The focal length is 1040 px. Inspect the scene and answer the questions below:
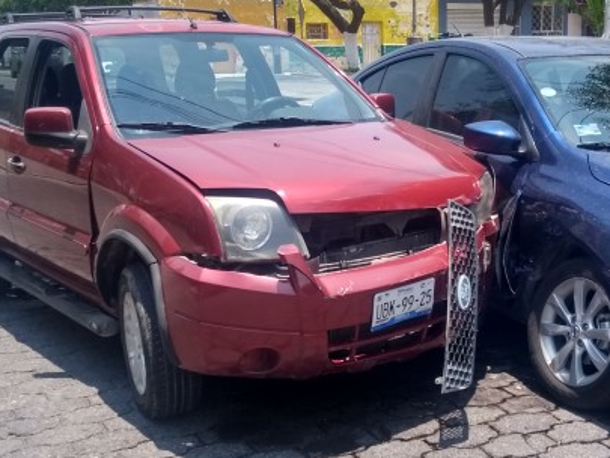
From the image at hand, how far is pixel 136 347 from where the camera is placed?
4602 millimetres

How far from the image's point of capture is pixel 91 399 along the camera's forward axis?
4.97 metres

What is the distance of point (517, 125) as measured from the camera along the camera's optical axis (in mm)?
5186

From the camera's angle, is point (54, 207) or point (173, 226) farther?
point (54, 207)

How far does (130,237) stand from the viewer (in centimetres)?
447

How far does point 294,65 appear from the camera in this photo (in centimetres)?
575

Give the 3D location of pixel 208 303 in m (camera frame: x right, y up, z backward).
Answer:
(-0.37, -0.29, -4.05)

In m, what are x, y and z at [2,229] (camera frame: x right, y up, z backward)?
(-1.76, -0.01, -6.27)

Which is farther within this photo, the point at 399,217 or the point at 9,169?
the point at 9,169

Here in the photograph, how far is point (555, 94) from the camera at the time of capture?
5.22 metres

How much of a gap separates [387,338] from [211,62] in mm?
1950

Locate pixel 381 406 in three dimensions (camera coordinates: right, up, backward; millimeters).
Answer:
(348, -800, -4686)

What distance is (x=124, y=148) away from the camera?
469 centimetres

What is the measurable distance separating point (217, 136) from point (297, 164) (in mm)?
560

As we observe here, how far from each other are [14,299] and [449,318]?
3614mm

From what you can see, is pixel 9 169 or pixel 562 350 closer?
pixel 562 350

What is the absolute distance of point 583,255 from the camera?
448 centimetres

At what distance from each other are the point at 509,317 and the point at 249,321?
1.61 m

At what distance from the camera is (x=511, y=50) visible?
5.56 metres

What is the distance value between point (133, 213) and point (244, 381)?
3.49 feet

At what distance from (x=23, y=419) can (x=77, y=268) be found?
0.82 meters
